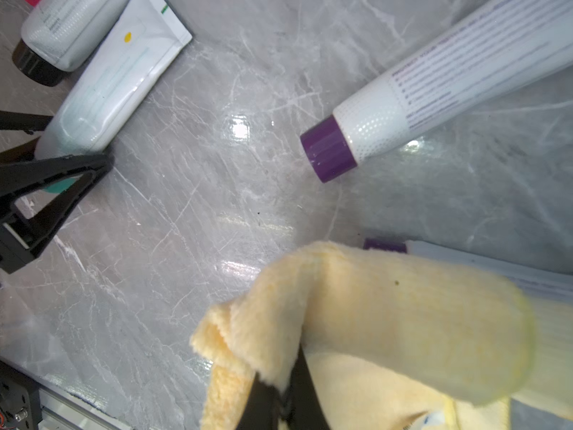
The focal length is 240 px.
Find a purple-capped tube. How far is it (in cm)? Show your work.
Pixel: (468, 74)
Edge pixels: (448, 31), (481, 101)
Size in pixels = √((481 - 448)² + (101 - 31)²) = 77 px
Real size ≈ 2.9 cm
Distance = focal length · real size / size in pixels = 240 · 2.9 / 77 = 9.0 cm
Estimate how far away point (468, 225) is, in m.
0.123
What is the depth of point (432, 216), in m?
0.128
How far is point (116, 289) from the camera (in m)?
0.217
